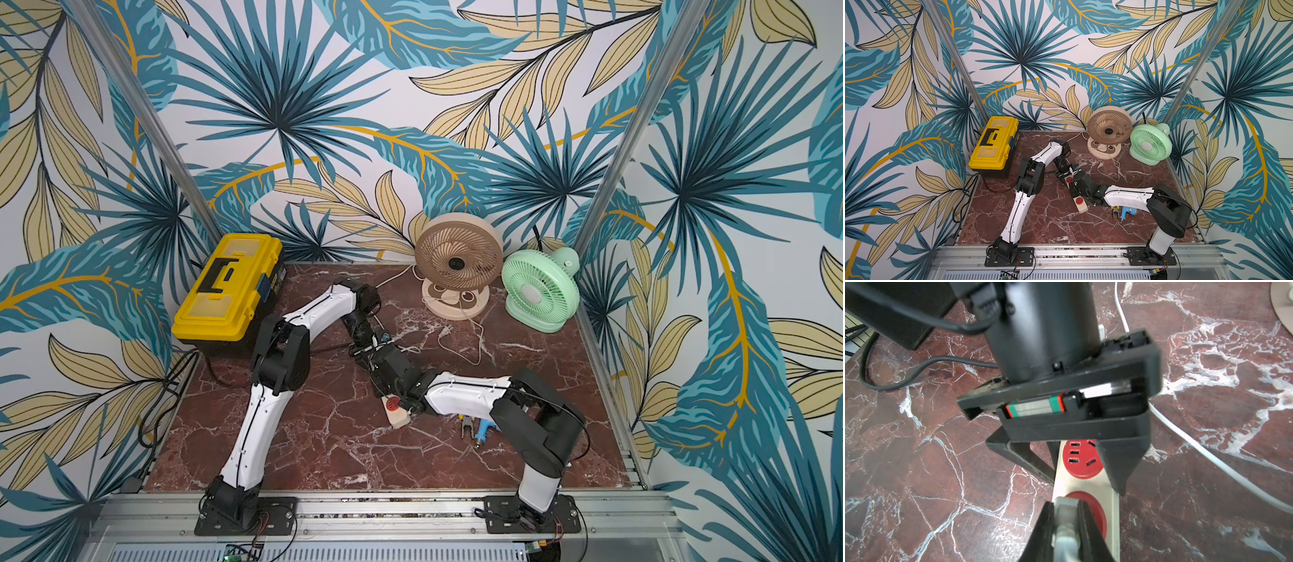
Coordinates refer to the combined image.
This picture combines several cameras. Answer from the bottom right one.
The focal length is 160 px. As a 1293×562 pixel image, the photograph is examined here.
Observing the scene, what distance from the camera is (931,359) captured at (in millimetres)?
262

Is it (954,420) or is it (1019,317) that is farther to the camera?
(954,420)

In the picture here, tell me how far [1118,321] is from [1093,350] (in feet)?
0.617

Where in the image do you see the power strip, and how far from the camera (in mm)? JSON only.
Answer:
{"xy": [1110, 501], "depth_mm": 102}

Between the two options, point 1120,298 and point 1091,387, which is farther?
point 1120,298

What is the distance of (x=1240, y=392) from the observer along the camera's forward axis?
6.23 inches

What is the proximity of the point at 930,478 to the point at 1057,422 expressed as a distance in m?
0.215

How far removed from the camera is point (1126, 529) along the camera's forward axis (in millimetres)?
140

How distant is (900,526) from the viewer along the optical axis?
181mm

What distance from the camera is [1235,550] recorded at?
123 millimetres

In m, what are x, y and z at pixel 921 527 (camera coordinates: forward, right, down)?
(0.176, -0.162, 0.112)

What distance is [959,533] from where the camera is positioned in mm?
166

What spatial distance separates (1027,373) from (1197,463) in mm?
169

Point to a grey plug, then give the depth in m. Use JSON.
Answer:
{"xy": [1066, 526], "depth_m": 0.071}

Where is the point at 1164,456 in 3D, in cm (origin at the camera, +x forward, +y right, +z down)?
(15.4, 9.7, 3.3)

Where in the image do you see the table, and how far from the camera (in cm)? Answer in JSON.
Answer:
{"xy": [941, 476], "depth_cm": 19.2}

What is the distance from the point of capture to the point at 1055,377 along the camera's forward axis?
62 millimetres

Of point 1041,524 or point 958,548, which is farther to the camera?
point 958,548

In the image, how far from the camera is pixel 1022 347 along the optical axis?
65 mm

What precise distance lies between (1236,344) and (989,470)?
1.015ft
